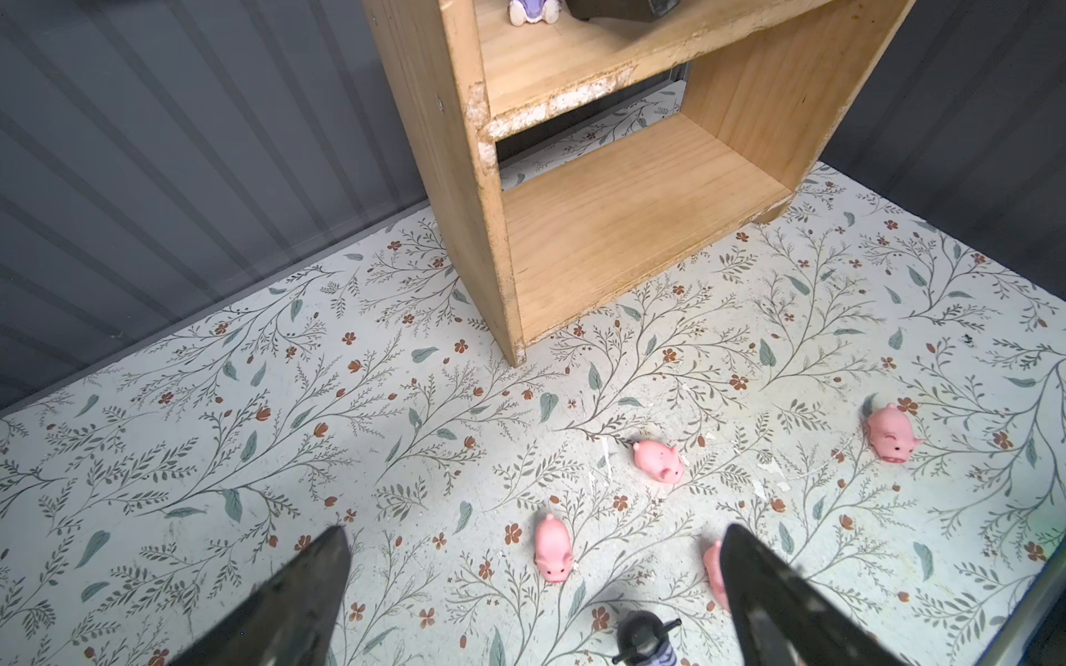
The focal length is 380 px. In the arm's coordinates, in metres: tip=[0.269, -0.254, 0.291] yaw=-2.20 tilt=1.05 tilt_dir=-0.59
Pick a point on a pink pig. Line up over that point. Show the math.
Pink pig: at (657, 459)
Going straight down, the gripper lands at: (554, 583)
Error right in the image ≈ 0.100 m
Error up in the image ≈ 0.090 m
Image right, in the arm's axes = (cos(yaw), sin(yaw)) = (cos(-2.20), sin(-2.20)) = (-0.589, -0.808)
Image up, in the arm's axes = (-sin(yaw), cos(yaw)) = (0.808, -0.589)
Move = error right × image right + error up × image up = 0.100 × (-0.589, -0.808) + 0.090 × (0.808, -0.589) = (0.014, -0.134) m
Target = tip + move = (0.269, -0.254) + (0.014, -0.134) = (0.283, -0.388) m
Length of the move = √(0.014² + (-0.134)²) = 0.135 m
Lined up to begin with (within 0.02 m)? 0.135 ≥ 0.02, so no
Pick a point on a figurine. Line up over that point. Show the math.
Figurine: at (890, 433)
Going straight down, the gripper lands at: (554, 583)
Error right in the image ≈ 0.317 m
Error up in the image ≈ 0.105 m
Image right, in the arm's axes = (cos(yaw), sin(yaw)) = (cos(-2.20), sin(-2.20)) = (-0.589, -0.808)
Image up, in the arm's axes = (-sin(yaw), cos(yaw)) = (0.808, -0.589)
Move = error right × image right + error up × image up = 0.317 × (-0.589, -0.808) + 0.105 × (0.808, -0.589) = (-0.102, -0.318) m
Target = tip + move = (0.269, -0.254) + (-0.102, -0.318) = (0.167, -0.572) m
Length of the move = √((-0.102)² + (-0.318)²) = 0.334 m
Lined up to begin with (within 0.02 m)? 0.334 ≥ 0.02, so no
